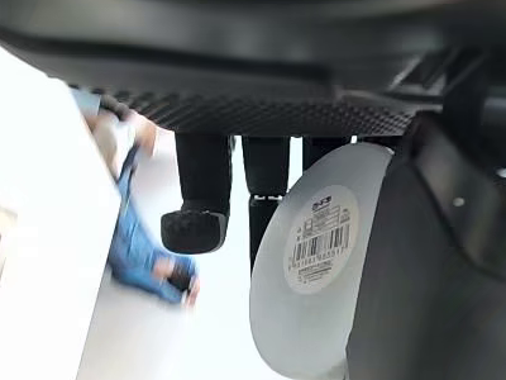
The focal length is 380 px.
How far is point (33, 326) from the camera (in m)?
0.510
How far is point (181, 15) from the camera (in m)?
0.042
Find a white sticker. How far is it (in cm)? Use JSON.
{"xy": [321, 242], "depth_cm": 9.2}
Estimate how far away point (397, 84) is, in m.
0.052
